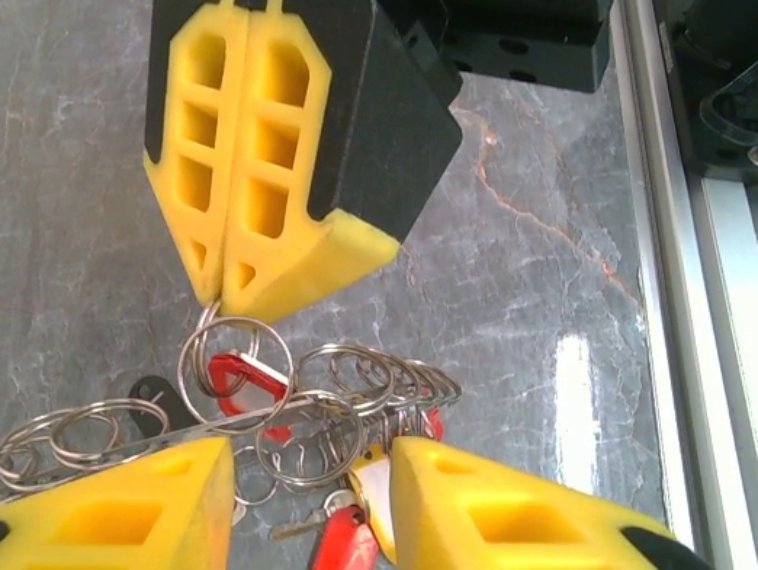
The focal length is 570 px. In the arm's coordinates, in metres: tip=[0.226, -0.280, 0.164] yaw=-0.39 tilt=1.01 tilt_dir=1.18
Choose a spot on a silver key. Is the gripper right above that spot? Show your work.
Silver key: pixel (344, 498)
Spot straight below the gripper: (317, 544)
Error right in the picture ~ 0.011 m
Error up in the picture ~ 0.016 m
Picture right, in the arm's axes = (cos(yaw), sin(yaw)) = (cos(-0.39), sin(-0.39)) = (0.925, -0.380)
Picture up, in the arm's axes = (-sin(yaw), cos(yaw)) = (0.380, 0.925)
Move = error right * picture right + error up * picture up = 0.011 * (0.925, -0.380) + 0.016 * (0.380, 0.925) = (0.016, 0.011) m
Target = tip + move = (0.226, -0.280) + (0.016, 0.011) = (0.242, -0.269) m
Length of the move = sqrt(0.016**2 + 0.011**2) = 0.019 m
Lined up (within 0.02 m)? 0.019 < 0.02, so yes
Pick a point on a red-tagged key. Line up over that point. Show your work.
Red-tagged key: pixel (344, 563)
Spot straight below the gripper: (317, 544)
Error right in the picture ~ 0.009 m
Error up in the picture ~ -0.007 m
Picture right, in the arm's axes = (cos(yaw), sin(yaw)) = (cos(-0.39), sin(-0.39)) = (0.925, -0.380)
Picture up, in the arm's axes = (-sin(yaw), cos(yaw)) = (0.380, 0.925)
Move = error right * picture right + error up * picture up = 0.009 * (0.925, -0.380) + (-0.007) * (0.380, 0.925) = (0.006, -0.010) m
Target = tip + move = (0.226, -0.280) + (0.006, -0.010) = (0.232, -0.290) m
Length of the move = sqrt(0.006**2 + (-0.010)**2) = 0.012 m
Lined up to begin with (within 0.02 m)? 0.012 < 0.02, so yes
